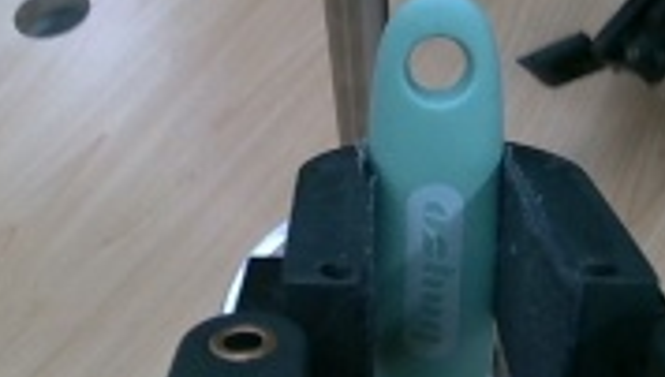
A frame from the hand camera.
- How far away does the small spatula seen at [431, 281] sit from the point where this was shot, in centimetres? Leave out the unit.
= 11.1
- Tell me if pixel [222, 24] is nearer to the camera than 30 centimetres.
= No.
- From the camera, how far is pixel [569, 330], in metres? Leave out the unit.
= 0.078
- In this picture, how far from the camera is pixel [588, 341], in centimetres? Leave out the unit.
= 7.7
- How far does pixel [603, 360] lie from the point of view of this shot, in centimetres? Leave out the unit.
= 7.8
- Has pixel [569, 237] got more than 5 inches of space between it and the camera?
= No.
